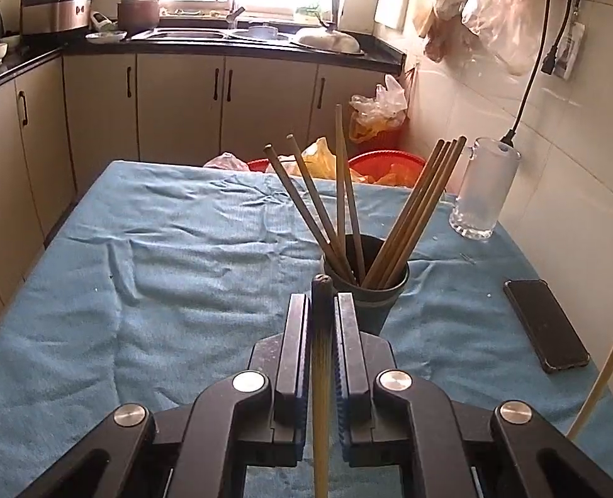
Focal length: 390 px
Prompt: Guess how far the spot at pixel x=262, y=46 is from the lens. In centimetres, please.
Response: About 135.6 centimetres.

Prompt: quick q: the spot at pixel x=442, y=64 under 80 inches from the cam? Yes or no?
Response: Yes.

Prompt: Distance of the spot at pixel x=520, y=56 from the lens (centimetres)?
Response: About 63.9 centimetres.

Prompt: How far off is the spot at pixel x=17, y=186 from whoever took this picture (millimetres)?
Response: About 1112 millimetres.

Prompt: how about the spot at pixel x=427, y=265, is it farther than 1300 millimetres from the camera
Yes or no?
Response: No.

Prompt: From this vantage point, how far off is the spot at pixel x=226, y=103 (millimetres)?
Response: About 1468 millimetres.

